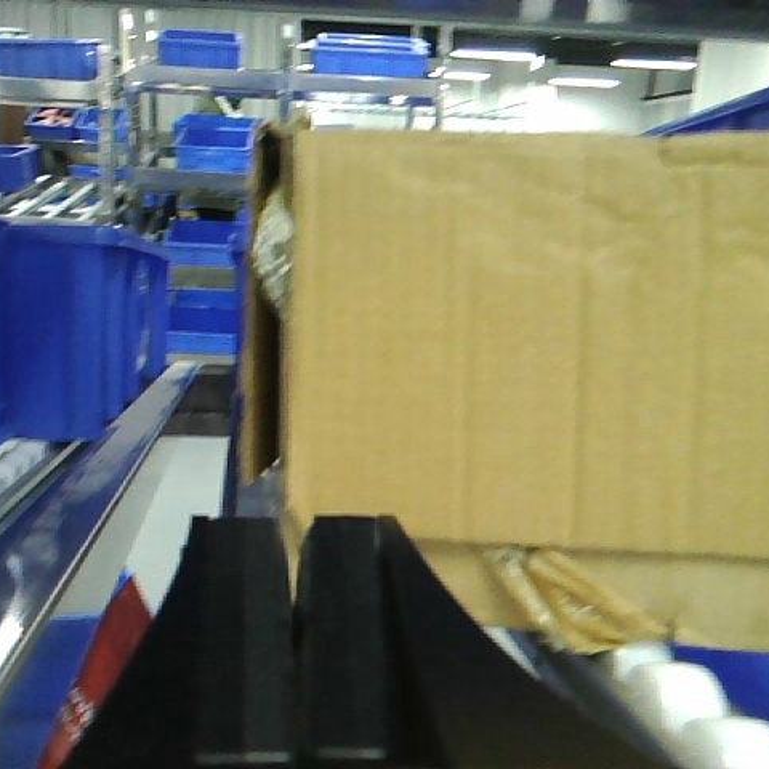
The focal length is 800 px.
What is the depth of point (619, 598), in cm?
31.3
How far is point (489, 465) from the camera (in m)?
0.307
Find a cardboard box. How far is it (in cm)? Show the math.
Position in the image: (534, 337)
Endpoints: (521, 627), (528, 136)
Size in the image = sqrt((528 - 521)^2 + (627 - 136)^2) = 491 px
Real size ≈ 19.2 cm
Depth = focal length * real size / size in the image = 800 * 19.2 / 491 = 31.3 cm
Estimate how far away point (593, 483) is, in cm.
30.6
